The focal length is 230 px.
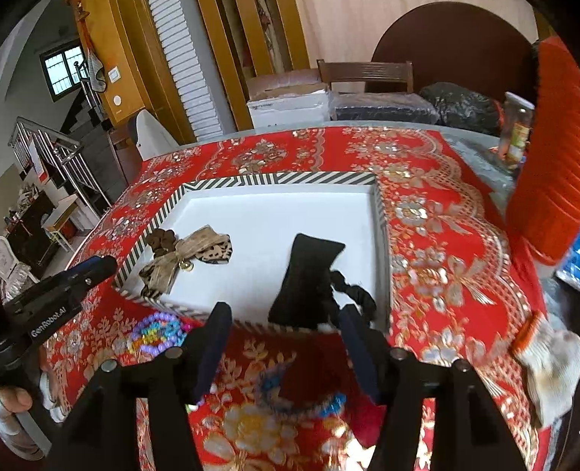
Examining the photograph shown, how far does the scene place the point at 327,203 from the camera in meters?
0.322

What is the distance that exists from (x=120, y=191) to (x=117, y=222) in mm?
2192

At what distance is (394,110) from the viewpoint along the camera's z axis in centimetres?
55.2

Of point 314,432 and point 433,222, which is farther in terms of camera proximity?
point 433,222

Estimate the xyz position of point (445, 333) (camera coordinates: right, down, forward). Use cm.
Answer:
(14.9, 9.1, 16.8)

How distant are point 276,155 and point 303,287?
351 millimetres

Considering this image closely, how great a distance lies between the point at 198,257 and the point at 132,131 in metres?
1.195

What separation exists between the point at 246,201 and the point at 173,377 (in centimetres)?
31.8

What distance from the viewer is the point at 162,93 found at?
0.934 metres

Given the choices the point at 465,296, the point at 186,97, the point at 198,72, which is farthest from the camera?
the point at 186,97

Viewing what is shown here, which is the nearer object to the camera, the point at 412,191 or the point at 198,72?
the point at 412,191

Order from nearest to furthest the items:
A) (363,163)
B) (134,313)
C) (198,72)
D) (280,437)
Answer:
(280,437) → (134,313) → (363,163) → (198,72)

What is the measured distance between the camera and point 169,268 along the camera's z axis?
25.8cm

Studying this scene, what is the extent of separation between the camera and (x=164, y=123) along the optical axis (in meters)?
1.033

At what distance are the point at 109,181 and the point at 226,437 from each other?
2813 millimetres

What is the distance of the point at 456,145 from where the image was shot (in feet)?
1.390

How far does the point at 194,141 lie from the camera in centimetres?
119.0

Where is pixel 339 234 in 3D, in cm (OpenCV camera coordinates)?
(6.1, -0.1, 27.9)

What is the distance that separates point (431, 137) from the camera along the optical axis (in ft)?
1.448

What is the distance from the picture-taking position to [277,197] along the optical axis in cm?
35.0

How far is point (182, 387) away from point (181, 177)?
0.534 metres

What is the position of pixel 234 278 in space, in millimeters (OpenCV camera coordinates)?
(-65, 50, 259)

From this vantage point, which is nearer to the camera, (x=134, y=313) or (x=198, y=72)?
(x=134, y=313)
